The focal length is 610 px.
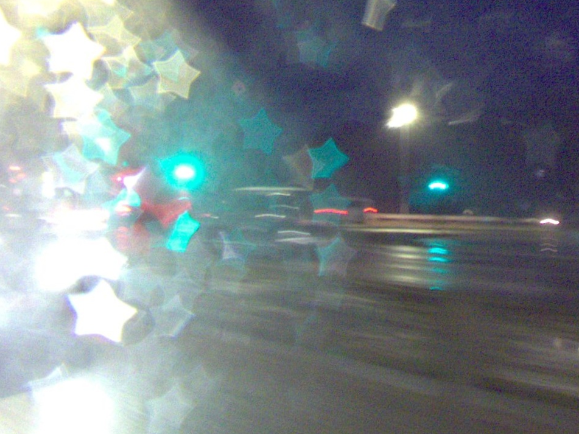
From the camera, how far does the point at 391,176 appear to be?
17.4 metres

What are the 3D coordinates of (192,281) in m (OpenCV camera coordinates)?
(-1.53, 1.01, 10.04)

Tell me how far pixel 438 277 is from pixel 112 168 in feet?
21.2

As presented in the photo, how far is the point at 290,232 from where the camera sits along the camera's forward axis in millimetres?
13321

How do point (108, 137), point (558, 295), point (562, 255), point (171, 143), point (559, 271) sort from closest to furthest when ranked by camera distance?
point (558, 295), point (559, 271), point (108, 137), point (562, 255), point (171, 143)

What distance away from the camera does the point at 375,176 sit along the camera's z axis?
672 inches

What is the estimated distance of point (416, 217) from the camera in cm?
4959

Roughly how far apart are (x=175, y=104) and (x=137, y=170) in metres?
3.37

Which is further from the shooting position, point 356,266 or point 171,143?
point 171,143

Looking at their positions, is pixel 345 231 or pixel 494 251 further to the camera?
pixel 494 251

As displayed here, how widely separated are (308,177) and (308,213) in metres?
59.9

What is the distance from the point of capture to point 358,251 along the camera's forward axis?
17.0 metres

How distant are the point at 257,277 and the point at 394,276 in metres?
2.55

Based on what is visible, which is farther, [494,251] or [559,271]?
[494,251]

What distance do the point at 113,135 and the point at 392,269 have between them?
5999 millimetres

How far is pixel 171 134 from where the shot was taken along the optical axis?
93.6ft

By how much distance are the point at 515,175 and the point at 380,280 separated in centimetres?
7070

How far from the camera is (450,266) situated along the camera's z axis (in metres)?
12.5

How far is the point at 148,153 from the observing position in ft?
93.8

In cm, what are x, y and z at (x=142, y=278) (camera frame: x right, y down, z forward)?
(-245, 100, 1071)

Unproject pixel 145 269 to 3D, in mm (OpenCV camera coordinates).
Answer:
(-2824, 998, 12536)

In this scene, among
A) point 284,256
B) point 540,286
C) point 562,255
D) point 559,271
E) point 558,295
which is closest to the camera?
point 558,295

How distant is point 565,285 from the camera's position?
955cm
